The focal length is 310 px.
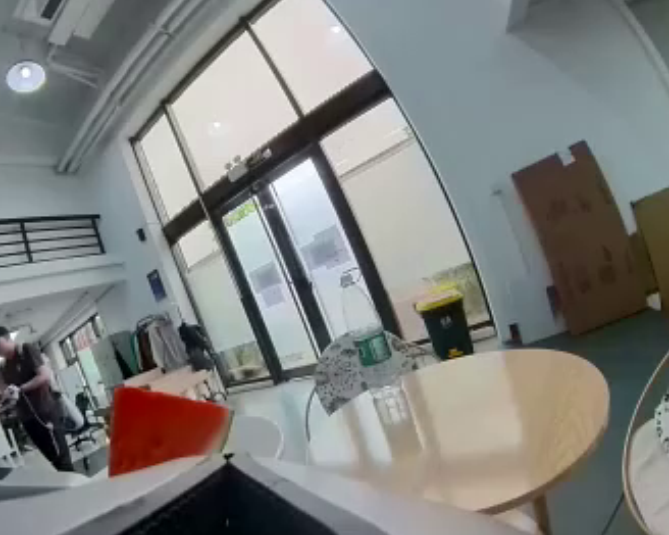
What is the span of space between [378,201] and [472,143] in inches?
38.93

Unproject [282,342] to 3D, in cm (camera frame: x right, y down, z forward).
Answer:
(-60.2, 89.9, 364.9)

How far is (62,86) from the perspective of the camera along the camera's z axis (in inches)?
123.65

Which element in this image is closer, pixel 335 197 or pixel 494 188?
pixel 494 188

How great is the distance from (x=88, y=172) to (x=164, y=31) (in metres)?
2.805

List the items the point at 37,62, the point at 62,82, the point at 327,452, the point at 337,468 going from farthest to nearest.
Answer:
the point at 62,82 > the point at 37,62 > the point at 327,452 > the point at 337,468

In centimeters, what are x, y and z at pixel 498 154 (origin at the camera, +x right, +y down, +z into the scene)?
(130.1, -87.3, 241.3)

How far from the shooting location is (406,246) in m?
3.064

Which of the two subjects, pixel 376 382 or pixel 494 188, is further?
pixel 494 188

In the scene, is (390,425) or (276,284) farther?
(276,284)

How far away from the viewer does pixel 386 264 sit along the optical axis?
3142mm

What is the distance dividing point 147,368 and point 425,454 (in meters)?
3.994

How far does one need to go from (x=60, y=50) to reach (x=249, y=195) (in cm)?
331.4

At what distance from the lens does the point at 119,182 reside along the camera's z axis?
3886mm

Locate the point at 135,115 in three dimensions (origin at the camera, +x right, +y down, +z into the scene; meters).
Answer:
(-2.698, -2.346, 3.683)

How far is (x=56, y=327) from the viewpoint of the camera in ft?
13.799

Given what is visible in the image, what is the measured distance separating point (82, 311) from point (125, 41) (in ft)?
14.828

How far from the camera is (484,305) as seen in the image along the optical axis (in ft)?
9.485

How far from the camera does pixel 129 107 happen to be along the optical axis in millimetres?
3655

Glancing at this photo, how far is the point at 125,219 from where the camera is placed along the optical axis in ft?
12.832

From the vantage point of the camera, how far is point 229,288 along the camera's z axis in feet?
12.568

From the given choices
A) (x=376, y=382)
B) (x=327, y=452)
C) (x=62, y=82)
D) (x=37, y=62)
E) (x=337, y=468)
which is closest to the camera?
(x=337, y=468)

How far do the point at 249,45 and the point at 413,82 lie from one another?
2079 mm
